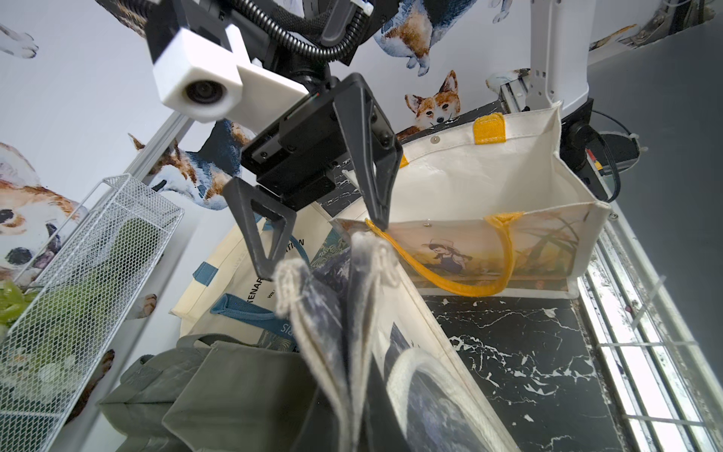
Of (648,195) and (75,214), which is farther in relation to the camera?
(75,214)

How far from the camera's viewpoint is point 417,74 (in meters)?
0.707

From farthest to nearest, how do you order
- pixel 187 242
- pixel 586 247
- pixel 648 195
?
1. pixel 187 242
2. pixel 648 195
3. pixel 586 247

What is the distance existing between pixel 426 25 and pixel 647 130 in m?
0.484

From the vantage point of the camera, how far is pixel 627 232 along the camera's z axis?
0.391 m

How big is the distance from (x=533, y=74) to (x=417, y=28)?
1.188 feet

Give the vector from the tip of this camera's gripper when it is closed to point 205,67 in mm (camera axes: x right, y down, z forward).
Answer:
(-66, -115, 18)

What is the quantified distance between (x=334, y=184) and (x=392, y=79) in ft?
2.078

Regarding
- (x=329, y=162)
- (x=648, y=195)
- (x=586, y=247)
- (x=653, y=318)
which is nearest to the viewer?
(x=329, y=162)

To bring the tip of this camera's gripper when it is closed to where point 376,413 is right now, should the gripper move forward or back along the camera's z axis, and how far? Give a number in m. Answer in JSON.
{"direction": "back", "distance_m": 0.028}

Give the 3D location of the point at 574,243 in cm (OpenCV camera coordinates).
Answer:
(25.1, 2.5, 28.7)

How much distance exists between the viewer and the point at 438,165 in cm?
41.0

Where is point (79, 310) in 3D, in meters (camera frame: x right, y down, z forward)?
(-0.393, 0.121, 0.362)

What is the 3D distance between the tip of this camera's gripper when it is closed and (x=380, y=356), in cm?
1.9

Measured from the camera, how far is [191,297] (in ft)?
1.676

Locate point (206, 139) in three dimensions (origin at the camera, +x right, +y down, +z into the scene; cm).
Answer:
(-42.6, -21.8, 73.0)

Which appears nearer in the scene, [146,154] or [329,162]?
[329,162]

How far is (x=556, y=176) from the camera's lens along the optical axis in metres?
0.321

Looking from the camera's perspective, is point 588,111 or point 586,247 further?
point 588,111

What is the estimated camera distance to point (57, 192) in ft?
1.494

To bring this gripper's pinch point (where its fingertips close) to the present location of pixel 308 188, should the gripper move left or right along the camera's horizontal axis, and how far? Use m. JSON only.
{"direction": "left", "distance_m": 0.038}

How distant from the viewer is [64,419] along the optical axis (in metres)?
0.328

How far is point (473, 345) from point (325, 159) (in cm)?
39.3

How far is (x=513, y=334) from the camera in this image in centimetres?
39.9

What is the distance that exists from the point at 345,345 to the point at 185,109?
0.432 ft

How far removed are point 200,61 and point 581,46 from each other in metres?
0.418

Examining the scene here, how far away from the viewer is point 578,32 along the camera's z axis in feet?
0.981
